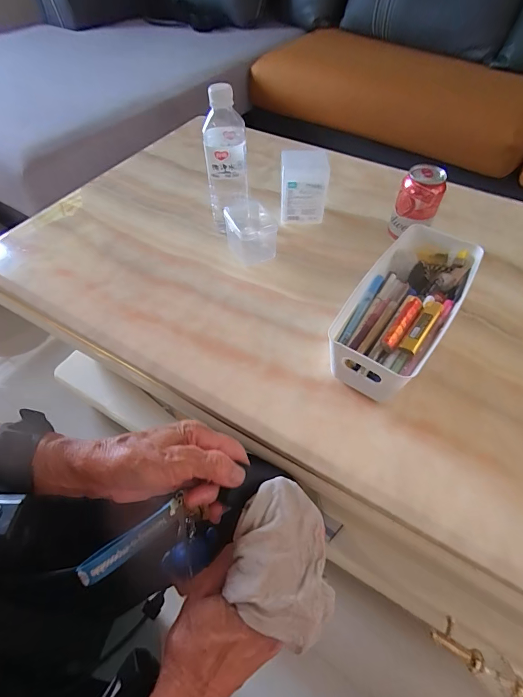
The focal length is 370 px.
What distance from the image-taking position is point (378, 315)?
1.481 feet

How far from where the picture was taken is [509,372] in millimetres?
478

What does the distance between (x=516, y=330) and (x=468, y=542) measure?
0.310 meters

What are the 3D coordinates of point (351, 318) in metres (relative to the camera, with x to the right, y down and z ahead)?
(0.110, -0.036, 0.452)

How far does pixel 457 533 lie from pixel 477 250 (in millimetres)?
351

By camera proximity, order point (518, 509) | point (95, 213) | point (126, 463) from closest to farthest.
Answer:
point (126, 463) → point (518, 509) → point (95, 213)

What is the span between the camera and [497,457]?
0.412m

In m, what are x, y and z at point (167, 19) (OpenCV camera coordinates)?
(-0.401, -1.400, 1.570)

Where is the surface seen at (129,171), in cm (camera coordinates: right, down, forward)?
(-27.7, -37.1, 77.3)

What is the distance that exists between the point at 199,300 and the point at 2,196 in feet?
2.717

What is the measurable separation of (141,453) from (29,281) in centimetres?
45.0

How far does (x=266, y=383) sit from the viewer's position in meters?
0.466

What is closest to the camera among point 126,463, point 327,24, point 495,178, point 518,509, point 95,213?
point 126,463

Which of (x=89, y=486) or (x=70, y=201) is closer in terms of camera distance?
(x=89, y=486)

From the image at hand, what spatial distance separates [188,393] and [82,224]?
0.428 meters

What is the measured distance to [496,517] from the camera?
370mm

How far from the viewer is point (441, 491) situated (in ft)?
1.265

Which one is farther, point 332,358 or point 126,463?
point 332,358

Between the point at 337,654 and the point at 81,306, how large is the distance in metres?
0.739

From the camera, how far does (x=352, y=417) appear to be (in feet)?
1.410

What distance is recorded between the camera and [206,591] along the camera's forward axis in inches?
10.80

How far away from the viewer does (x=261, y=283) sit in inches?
22.28
